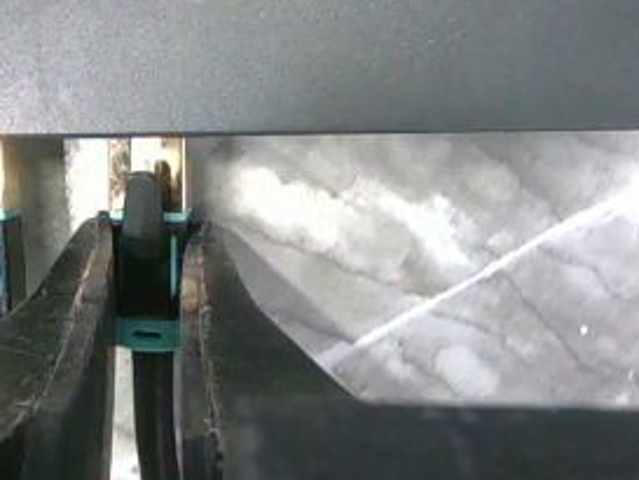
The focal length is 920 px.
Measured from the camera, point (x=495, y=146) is 148 millimeters away.
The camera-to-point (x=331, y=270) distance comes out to 153 millimeters.
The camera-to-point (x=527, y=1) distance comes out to 122 millimeters.
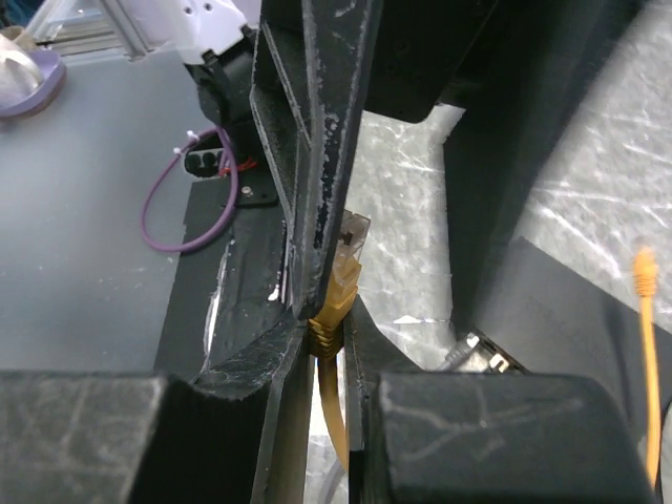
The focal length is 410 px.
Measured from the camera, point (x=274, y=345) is 93 millimeters away.
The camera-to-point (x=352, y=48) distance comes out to 79 millimeters.
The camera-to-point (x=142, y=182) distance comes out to 539 millimeters.
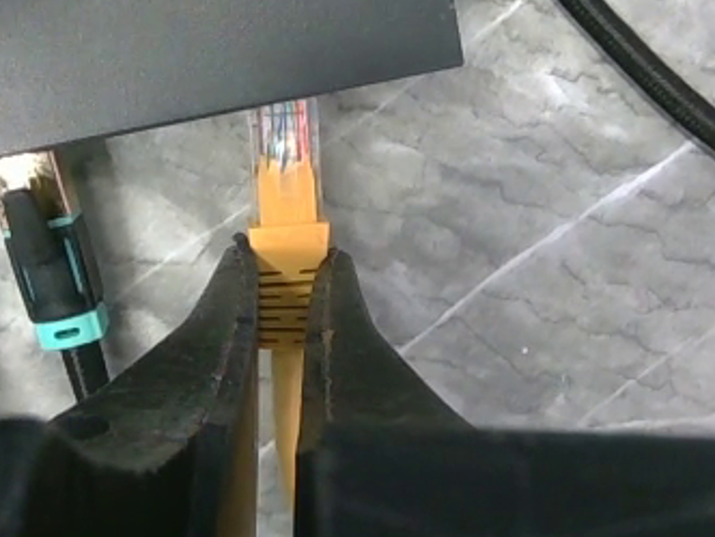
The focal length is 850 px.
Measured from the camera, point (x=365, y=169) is 154 millimeters away.
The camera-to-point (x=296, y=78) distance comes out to 124 millimeters.
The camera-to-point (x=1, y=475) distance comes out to 34 millimeters.
